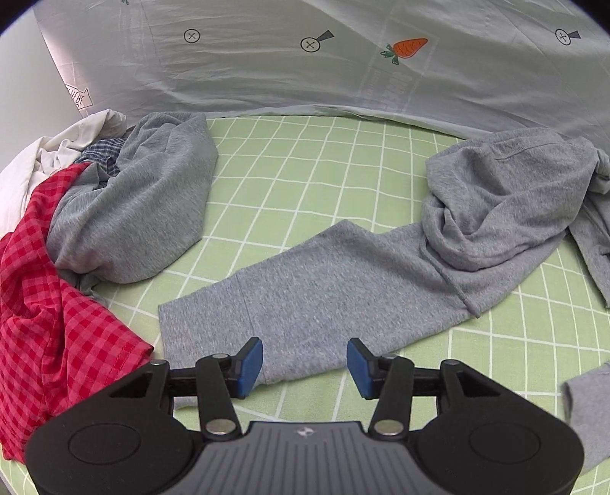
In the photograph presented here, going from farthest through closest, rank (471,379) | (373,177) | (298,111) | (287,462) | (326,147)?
(298,111) → (326,147) → (373,177) → (471,379) → (287,462)

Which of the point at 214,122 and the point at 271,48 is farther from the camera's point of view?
the point at 214,122

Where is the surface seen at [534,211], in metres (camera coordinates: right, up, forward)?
(0.249, 0.066, 0.227)

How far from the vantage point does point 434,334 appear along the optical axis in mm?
199

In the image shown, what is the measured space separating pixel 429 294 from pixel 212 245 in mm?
202

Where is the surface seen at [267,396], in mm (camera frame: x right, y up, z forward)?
(-26, -86, 182)

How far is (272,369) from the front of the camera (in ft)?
0.617

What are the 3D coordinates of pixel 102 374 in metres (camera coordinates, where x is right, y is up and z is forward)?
(-0.144, -0.073, 0.155)

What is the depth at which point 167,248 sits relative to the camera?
248 millimetres

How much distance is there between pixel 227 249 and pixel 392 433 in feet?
0.762

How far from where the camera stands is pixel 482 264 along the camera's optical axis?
0.690 ft

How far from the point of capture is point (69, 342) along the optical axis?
0.153 meters

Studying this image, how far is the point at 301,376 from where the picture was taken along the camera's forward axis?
18.6 centimetres

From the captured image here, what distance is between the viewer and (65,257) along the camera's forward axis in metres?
0.183

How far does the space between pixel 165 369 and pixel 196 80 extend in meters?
0.493

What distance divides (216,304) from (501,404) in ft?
0.689

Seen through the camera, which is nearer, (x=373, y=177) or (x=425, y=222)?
(x=425, y=222)

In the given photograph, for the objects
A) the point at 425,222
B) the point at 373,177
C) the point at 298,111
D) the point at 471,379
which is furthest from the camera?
the point at 298,111

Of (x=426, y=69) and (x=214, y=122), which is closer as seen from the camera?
(x=426, y=69)

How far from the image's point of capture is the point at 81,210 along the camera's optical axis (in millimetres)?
187

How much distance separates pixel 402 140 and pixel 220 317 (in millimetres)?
329

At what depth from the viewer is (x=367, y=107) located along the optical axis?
395mm

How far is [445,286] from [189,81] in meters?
0.502
